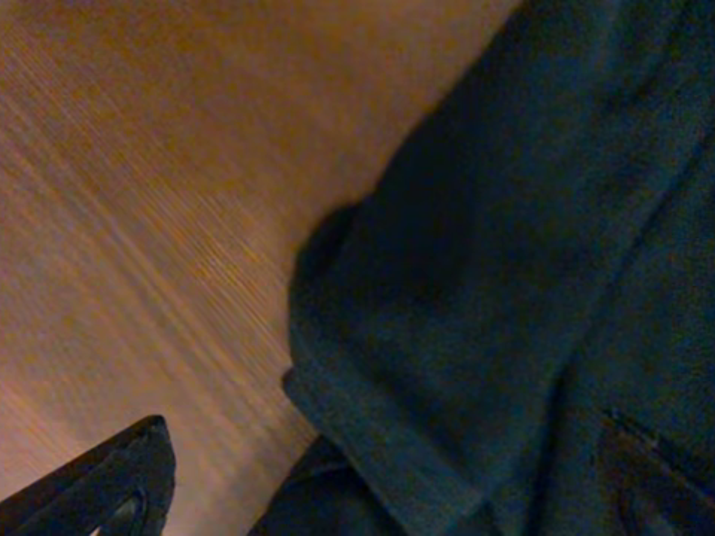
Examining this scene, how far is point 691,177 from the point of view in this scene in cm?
17.8

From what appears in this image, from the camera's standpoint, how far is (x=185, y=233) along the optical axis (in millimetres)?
192

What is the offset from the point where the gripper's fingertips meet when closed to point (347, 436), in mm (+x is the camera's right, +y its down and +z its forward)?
(-8, 25, 73)

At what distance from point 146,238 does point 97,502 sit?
135 mm

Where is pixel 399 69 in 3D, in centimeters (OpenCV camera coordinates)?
(1.7, -8.1, 19.6)

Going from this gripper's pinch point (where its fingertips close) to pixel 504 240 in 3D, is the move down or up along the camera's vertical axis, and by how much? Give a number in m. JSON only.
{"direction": "up", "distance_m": 0.044}

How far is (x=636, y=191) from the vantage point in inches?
7.02

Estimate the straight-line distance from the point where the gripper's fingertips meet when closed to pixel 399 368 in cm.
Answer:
7.8

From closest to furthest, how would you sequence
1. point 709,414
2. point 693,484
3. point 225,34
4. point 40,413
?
point 693,484, point 709,414, point 40,413, point 225,34

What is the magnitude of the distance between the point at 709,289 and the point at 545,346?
0.066m

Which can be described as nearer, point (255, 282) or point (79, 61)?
point (255, 282)

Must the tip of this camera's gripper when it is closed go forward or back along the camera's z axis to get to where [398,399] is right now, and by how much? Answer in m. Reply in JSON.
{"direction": "forward", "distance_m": 0.074}

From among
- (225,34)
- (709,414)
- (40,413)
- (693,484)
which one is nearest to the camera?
(693,484)

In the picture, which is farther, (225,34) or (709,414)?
(225,34)

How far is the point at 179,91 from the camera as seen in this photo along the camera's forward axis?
0.665ft

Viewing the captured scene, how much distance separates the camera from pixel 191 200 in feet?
0.636

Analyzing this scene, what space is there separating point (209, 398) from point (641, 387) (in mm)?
157

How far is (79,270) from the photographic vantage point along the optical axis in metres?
0.193

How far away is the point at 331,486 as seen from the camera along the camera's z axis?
168 mm

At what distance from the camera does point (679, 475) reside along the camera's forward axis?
0.066 meters

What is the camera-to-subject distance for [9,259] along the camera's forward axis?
0.644 feet

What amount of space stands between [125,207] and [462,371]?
0.474ft

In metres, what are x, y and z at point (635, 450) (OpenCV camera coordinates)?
(0.046, 0.030, 0.077)

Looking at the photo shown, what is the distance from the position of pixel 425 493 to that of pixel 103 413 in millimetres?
120

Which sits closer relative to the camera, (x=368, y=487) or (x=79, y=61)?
(x=368, y=487)

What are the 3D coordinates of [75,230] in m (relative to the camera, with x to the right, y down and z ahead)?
(-0.111, -0.015, 0.196)

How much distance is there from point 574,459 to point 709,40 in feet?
0.573
